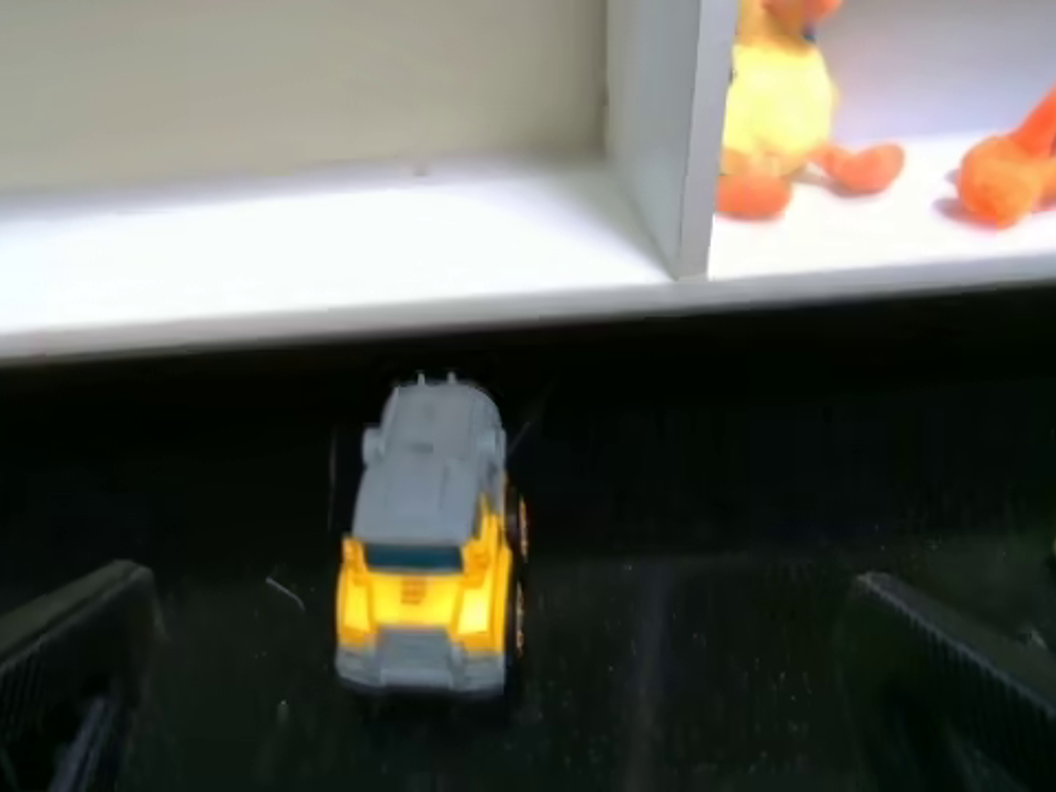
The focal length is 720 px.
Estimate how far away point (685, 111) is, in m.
0.262
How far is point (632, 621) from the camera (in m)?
0.269
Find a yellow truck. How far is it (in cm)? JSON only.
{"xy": [436, 542], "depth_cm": 21.9}
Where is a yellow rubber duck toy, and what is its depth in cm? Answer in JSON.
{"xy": [784, 95], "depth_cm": 32.8}
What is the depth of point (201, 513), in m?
0.340
